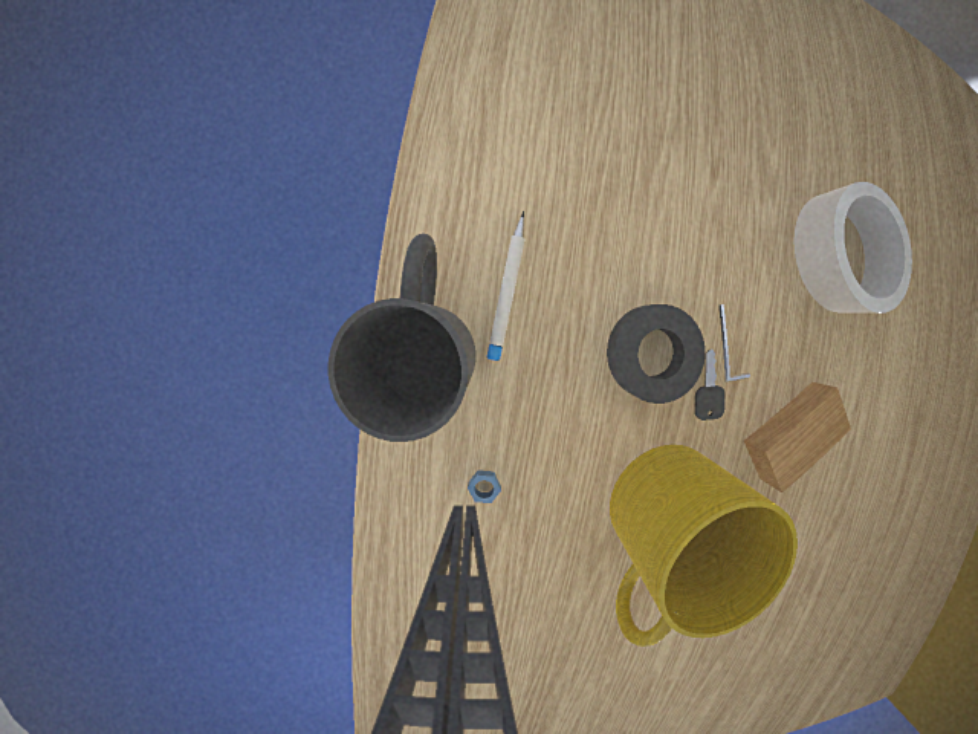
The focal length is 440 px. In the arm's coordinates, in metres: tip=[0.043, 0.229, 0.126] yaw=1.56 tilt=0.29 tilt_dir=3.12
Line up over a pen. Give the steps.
Pen: pixel (506, 292)
Where the gripper would land: (480, 410)
Offset right in the image ≈ 0.017 m
Offset up in the image ≈ 0.075 m
Image right, in the arm's axes = (cos(yaw), sin(yaw)) = (cos(1.56), sin(1.56)) = (0.011, 1.000)
Image up, in the arm's axes = (-sin(yaw), cos(yaw)) = (-1.000, 0.011)
Move = offset right · image right + offset up · image up = 0.017 · (0.011, 1.000) + 0.075 · (-1.000, 0.011) = (-0.075, 0.018) m
Goal = tip + move = (0.043, 0.229) + (-0.075, 0.018) = (-0.032, 0.247) m
Distance to move = √((-0.075)² + 0.018²) = 0.077 m
Lined up already (within 0.02 m)? 0.077 ≥ 0.02, so no
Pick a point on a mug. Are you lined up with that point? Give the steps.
Mug: pixel (402, 357)
Where the gripper would land: (480, 410)
Offset right in the image ≈ -0.049 m
Offset up in the image ≈ 0.035 m
Image right, in the arm's axes = (cos(yaw), sin(yaw)) = (cos(1.56), sin(1.56)) = (0.011, 1.000)
Image up, in the arm's axes = (-sin(yaw), cos(yaw)) = (-1.000, 0.011)
Move = offset right · image right + offset up · image up = -0.049 · (0.011, 1.000) + 0.035 · (-1.000, 0.011) = (-0.036, -0.049) m
Goal = tip + move = (0.043, 0.229) + (-0.036, -0.049) = (0.007, 0.180) m
Distance to move = √((-0.036)² + (-0.049)²) = 0.061 m
Lined up (within 0.02 m)? 0.061 ≥ 0.02, so no
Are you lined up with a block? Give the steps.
Block: pixel (798, 435)
Where the gripper would land: (480, 410)
Offset right in the image ≈ 0.222 m
Offset up in the image ≈ -0.020 m
Image right, in the arm's axes = (cos(yaw), sin(yaw)) = (cos(1.56), sin(1.56)) = (0.011, 1.000)
Image up, in the arm's axes = (-sin(yaw), cos(yaw)) = (-1.000, 0.011)
Move = offset right · image right + offset up · image up = 0.222 · (0.011, 1.000) + (-0.020) · (-1.000, 0.011) = (0.022, 0.222) m
Goal = tip + move = (0.043, 0.229) + (0.022, 0.222) = (0.065, 0.451) m
Distance to move = √(0.022² + 0.222²) = 0.223 m
Lined up (within 0.02 m)? 0.223 ≥ 0.02, so no
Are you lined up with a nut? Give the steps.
Nut: pixel (477, 493)
Where the gripper would land: (480, 410)
Offset right in the image ≈ -0.003 m
Offset up in the image ≈ -0.055 m
Image right, in the arm's axes = (cos(yaw), sin(yaw)) = (cos(1.56), sin(1.56)) = (0.011, 1.000)
Image up, in the arm's axes = (-sin(yaw), cos(yaw)) = (-1.000, 0.011)
Move = offset right · image right + offset up · image up = -0.003 · (0.011, 1.000) + (-0.055) · (-1.000, 0.011) = (0.055, -0.004) m
Goal = tip + move = (0.043, 0.229) + (0.055, -0.004) = (0.098, 0.225) m
Distance to move = √(0.055² + (-0.004)²) = 0.055 m
Lined up (within 0.02 m)? 0.055 ≥ 0.02, so no
